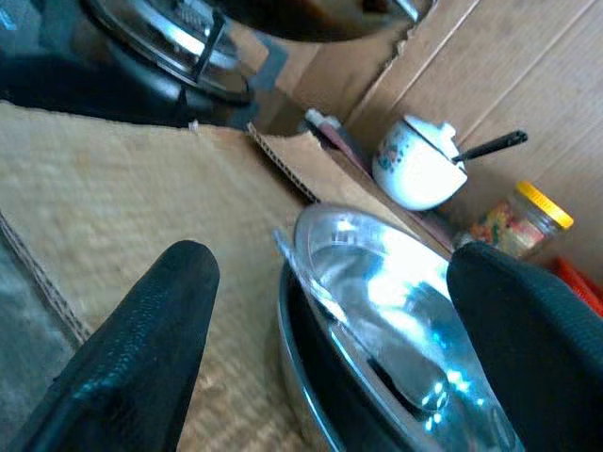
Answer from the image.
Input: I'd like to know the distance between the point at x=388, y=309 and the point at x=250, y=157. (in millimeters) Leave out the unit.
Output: 153
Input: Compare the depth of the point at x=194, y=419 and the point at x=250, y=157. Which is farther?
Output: point at x=250, y=157
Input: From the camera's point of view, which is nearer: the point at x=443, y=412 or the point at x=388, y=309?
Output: point at x=443, y=412
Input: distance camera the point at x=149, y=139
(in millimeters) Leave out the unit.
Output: 216
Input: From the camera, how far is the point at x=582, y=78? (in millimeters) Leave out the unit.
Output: 466
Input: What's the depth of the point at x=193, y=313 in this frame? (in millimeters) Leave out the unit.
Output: 77
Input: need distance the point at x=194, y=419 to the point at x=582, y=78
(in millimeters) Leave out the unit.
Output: 565
